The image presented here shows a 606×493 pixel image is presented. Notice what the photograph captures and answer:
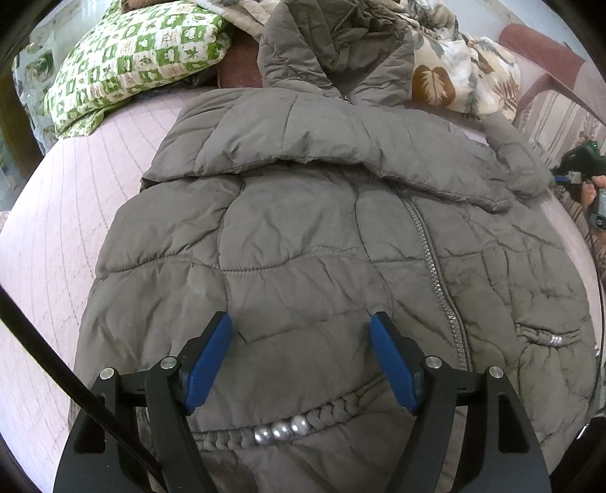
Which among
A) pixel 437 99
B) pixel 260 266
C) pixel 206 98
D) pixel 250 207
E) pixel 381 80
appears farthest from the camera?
pixel 437 99

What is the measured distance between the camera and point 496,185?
20.6 cm

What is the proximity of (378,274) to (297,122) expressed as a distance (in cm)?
13.9

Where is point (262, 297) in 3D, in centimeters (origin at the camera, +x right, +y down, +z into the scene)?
(-2.2, 2.4, 12.7)

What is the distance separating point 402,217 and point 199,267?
156mm

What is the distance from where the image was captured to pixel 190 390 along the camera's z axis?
0.201 ft

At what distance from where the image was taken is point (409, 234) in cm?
16.5

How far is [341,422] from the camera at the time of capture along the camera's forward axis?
0.088m

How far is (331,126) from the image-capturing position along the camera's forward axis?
0.581 ft

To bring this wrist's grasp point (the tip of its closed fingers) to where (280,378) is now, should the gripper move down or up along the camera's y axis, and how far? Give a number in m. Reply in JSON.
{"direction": "down", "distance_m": 0.026}

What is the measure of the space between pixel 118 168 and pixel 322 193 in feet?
0.945

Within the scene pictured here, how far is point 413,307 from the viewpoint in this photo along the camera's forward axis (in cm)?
12.7

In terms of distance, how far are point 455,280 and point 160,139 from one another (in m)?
0.401

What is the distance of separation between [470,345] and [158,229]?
227 mm

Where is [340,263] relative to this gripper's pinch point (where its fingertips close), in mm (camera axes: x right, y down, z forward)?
(24, -29, 11)

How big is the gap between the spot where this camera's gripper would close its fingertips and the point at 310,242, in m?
0.046

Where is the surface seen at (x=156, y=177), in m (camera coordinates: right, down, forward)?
(-0.126, -0.066, 0.166)

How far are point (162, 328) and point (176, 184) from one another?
4.54 inches

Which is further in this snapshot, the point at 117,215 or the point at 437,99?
the point at 437,99

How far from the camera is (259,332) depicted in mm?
115

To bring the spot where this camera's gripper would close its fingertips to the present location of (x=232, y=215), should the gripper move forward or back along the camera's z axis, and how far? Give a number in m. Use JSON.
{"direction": "forward", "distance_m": 0.028}

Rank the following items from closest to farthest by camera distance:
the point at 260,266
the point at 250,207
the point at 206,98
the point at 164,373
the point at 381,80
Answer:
the point at 164,373, the point at 260,266, the point at 250,207, the point at 206,98, the point at 381,80

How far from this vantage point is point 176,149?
171mm

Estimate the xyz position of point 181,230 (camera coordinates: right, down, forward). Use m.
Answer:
(-0.083, -0.016, 0.145)

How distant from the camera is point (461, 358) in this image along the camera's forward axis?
110 millimetres

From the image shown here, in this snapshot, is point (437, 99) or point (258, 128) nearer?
point (258, 128)

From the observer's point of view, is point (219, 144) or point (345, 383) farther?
point (219, 144)
